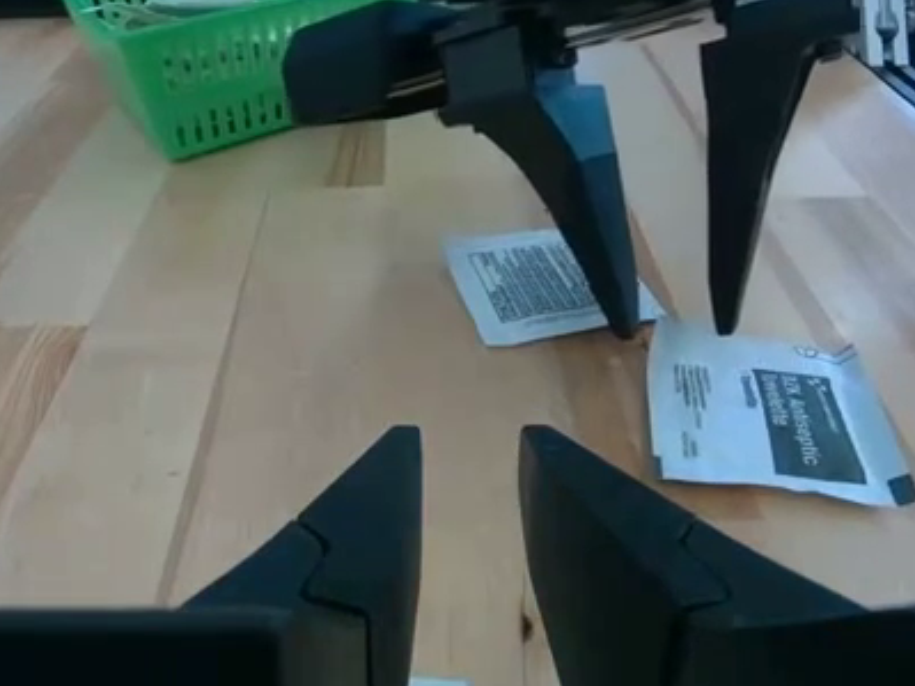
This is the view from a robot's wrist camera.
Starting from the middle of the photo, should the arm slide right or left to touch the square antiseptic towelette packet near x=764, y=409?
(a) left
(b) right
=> b
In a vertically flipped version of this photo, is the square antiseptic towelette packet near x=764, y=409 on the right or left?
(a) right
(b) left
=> a
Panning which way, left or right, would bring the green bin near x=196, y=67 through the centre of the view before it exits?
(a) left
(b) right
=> a
